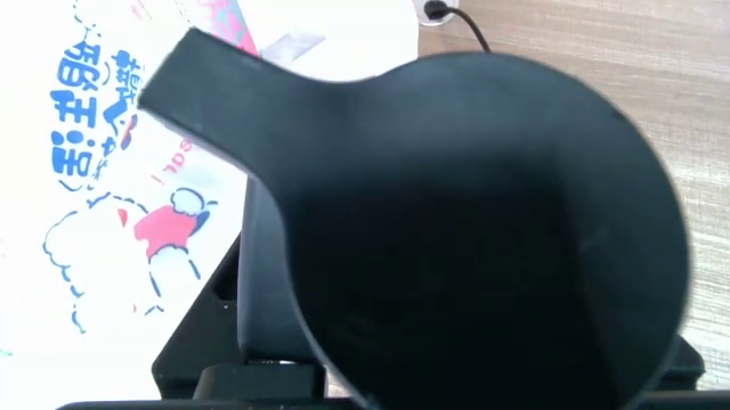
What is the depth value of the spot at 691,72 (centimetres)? About 32.3 centimetres
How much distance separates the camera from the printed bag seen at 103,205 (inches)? About 10.7 inches
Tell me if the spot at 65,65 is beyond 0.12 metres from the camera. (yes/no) Yes
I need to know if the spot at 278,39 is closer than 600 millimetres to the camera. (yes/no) Yes
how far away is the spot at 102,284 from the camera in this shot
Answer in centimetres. About 26.4 centimetres
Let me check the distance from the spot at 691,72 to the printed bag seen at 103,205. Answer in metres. About 0.492 metres
